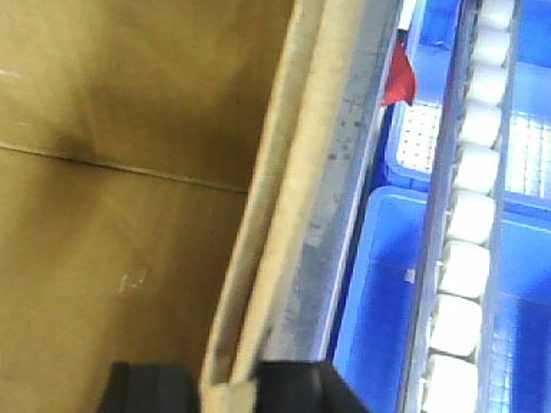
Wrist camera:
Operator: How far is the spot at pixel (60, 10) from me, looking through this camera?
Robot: Approx. 25.4 cm
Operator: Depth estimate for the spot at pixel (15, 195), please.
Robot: Approx. 33.2 cm
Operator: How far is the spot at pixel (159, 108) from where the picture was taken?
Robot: Approx. 29.6 cm
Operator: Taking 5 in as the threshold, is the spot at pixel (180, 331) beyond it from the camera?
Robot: Yes
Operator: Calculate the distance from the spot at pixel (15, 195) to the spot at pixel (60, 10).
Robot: Approx. 11.3 cm
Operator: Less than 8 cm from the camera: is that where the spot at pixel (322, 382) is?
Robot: No
